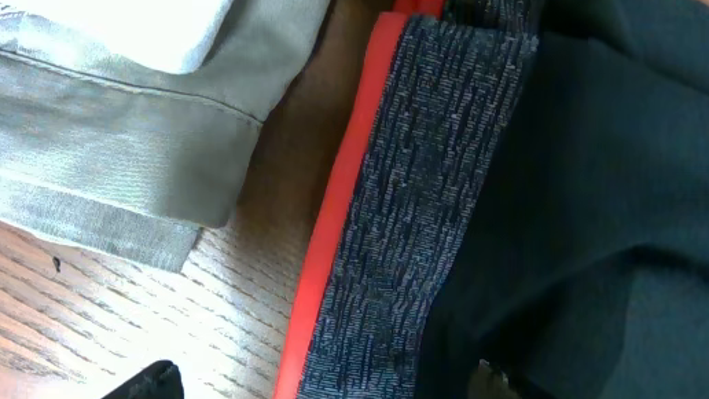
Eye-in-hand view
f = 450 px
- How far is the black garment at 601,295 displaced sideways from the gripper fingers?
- 4.2 in right, approximately.
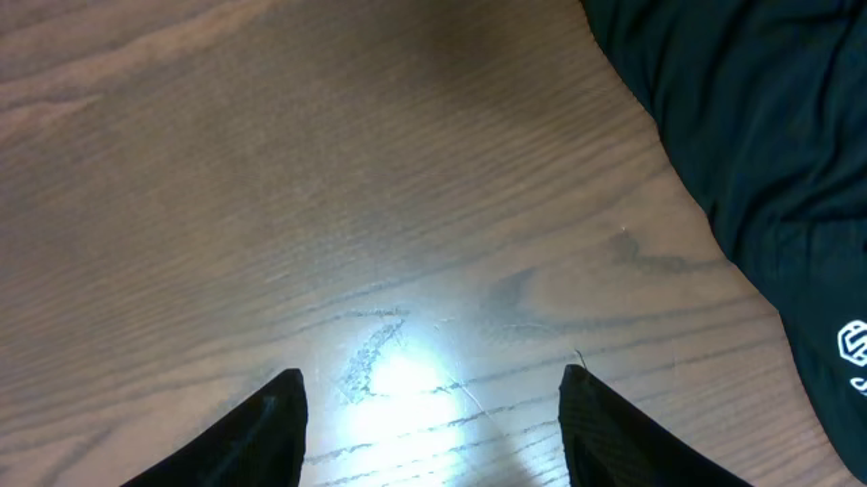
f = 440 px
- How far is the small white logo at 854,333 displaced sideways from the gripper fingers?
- 8.7 in right, approximately.
